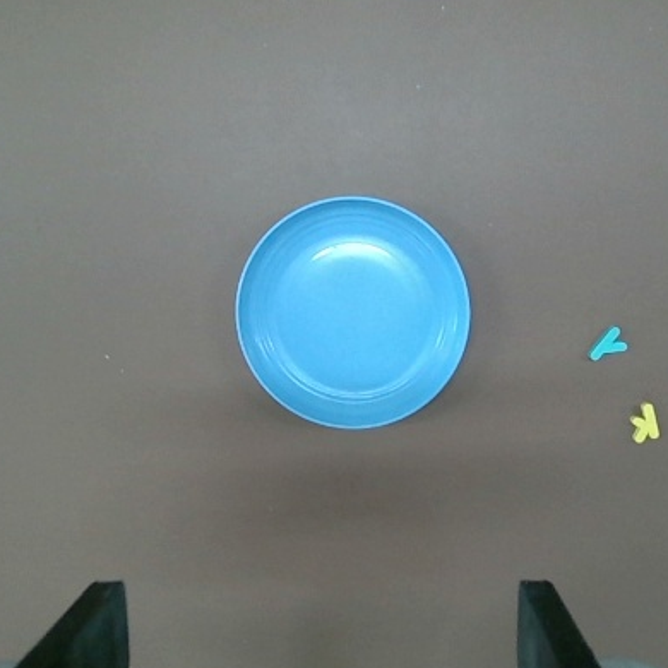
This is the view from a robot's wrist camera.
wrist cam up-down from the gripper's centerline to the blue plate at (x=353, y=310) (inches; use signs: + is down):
-2.2
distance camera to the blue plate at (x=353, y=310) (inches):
22.8
